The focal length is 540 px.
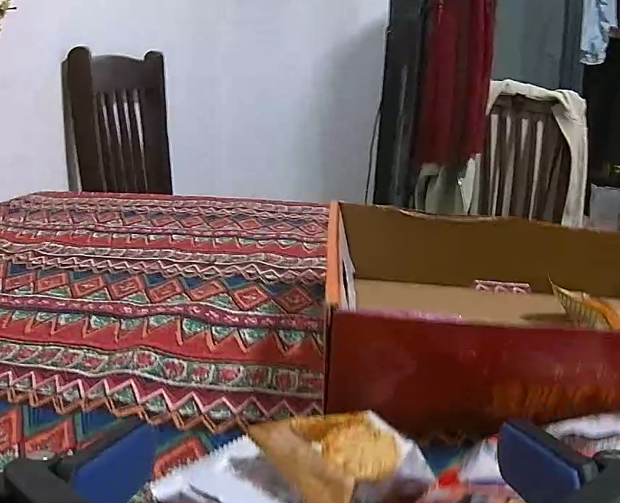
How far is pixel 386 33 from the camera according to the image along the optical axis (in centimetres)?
186.4

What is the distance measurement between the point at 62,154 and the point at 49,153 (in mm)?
45

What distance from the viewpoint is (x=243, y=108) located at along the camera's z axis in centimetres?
192.9

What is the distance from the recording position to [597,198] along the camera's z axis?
3475 millimetres

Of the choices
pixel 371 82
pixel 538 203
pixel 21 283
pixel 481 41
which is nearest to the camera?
pixel 21 283

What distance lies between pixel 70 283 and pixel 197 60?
1286 millimetres

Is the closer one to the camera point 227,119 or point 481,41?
point 481,41

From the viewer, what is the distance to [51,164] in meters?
0.824

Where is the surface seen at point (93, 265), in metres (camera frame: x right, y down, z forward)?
(-0.207, 0.011, 0.485)

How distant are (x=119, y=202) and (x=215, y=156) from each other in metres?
1.189

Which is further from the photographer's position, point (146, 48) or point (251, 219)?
point (146, 48)

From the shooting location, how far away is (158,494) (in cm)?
19.9

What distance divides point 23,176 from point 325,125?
1.366 meters

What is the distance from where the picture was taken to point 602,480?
0.079 meters

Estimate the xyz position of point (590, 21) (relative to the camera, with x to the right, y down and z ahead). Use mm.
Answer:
(1336, -1145, 2176)

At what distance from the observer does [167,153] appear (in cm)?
122.3

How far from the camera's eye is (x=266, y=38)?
1858 mm

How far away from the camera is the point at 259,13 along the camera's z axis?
1.830 meters

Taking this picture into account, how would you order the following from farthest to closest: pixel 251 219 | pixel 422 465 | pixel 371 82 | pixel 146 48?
pixel 371 82 → pixel 146 48 → pixel 251 219 → pixel 422 465

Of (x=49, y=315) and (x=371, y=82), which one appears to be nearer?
(x=49, y=315)

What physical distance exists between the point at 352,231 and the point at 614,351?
10.36 inches

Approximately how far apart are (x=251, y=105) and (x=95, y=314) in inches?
64.98

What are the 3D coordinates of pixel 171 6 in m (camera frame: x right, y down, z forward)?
(-0.363, -0.644, 1.268)
